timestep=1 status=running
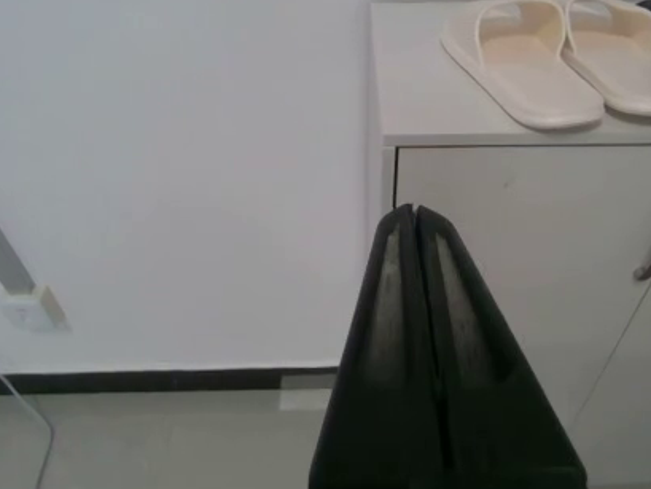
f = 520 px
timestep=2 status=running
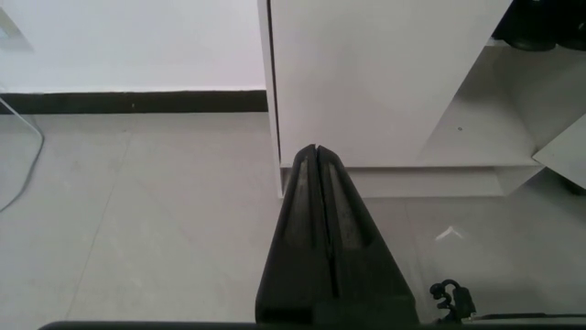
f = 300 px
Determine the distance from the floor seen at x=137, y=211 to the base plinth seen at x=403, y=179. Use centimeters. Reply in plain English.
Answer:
My estimate is 52.9 cm.
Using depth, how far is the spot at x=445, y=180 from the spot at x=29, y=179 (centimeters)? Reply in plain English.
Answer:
roughly 85.4 cm
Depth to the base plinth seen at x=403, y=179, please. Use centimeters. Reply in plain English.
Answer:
Somewhere near 60.5 cm.
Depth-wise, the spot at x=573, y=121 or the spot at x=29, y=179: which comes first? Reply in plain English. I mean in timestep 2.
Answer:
The spot at x=573, y=121, I think.
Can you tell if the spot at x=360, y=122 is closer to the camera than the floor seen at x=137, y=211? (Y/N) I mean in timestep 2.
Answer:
Y
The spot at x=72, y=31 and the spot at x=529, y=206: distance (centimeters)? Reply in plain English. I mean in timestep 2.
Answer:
Best guess: 93.7 cm.
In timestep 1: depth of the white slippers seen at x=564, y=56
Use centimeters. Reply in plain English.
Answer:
Maybe 37.3 cm.
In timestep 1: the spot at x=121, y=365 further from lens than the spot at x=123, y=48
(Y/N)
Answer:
Y
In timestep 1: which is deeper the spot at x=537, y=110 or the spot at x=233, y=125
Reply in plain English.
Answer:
The spot at x=233, y=125 is further away.
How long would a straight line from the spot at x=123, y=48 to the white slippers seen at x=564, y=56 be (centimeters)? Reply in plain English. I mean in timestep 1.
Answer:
It comes to 42.6 cm.
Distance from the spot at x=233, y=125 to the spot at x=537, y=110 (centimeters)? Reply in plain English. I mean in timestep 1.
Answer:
Estimated: 37.8 cm.
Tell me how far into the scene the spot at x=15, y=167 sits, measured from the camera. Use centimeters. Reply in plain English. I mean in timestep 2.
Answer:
63.3 cm from the camera.
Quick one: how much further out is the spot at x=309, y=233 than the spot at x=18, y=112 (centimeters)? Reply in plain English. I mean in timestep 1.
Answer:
The gap is 10.8 cm.
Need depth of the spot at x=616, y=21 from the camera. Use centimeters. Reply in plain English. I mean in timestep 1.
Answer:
Looks like 37.4 cm.
